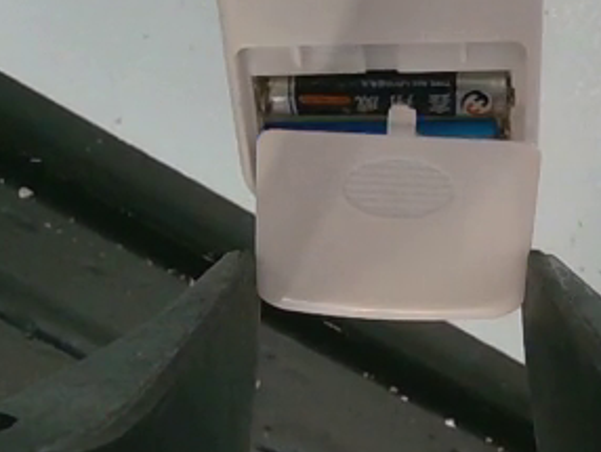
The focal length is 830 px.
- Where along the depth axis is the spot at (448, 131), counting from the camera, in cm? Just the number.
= 13.8
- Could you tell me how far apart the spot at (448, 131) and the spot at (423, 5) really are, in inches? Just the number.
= 0.9
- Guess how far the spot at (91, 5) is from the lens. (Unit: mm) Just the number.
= 325
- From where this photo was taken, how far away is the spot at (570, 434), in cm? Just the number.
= 10.3
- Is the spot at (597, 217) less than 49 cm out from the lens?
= yes
